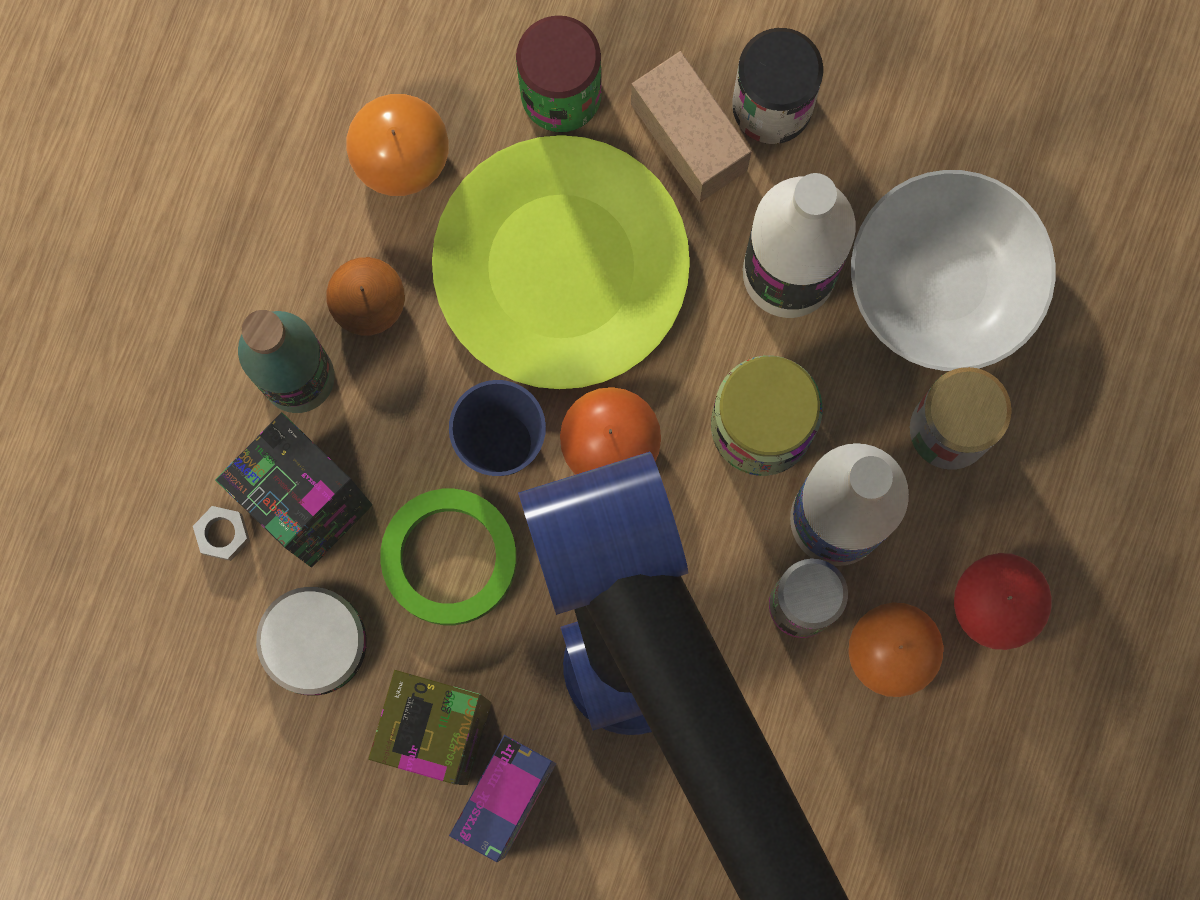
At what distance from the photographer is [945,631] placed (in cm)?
226.5

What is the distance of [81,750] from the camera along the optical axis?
7.404ft

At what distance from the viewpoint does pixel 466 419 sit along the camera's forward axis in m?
2.233

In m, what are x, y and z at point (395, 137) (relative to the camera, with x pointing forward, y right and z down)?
(2.238, -0.161, -0.247)

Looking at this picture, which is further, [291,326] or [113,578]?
[113,578]

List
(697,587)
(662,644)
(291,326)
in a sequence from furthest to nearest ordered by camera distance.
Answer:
(697,587)
(291,326)
(662,644)

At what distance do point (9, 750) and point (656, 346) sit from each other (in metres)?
0.608

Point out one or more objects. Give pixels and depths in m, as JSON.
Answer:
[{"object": "nut", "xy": [205, 526], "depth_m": 2.257}]

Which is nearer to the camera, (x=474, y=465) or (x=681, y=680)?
(x=681, y=680)

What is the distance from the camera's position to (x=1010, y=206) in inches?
89.40

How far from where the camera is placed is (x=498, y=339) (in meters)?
2.282

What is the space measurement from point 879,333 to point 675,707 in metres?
0.535

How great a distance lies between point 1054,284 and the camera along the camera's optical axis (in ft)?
7.378

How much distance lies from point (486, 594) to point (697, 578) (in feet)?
0.558

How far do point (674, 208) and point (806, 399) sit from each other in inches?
8.57

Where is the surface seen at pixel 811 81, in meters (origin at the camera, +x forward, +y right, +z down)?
(2.194, 0.164, -0.285)

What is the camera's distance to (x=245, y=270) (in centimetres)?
230.3

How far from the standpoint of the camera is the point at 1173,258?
2.300 meters
